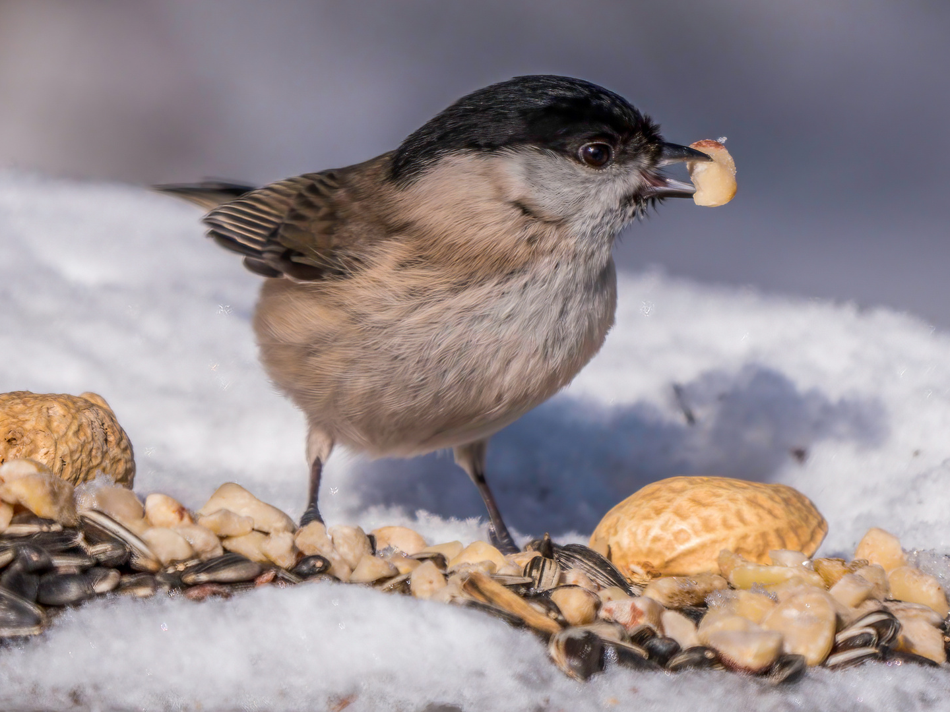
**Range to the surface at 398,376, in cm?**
16.8

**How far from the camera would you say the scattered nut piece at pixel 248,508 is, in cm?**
15.5

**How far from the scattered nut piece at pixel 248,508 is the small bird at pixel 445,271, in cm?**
3.9

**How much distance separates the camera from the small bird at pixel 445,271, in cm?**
16.7

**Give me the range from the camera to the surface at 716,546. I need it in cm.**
16.1

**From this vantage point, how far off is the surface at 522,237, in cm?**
16.8

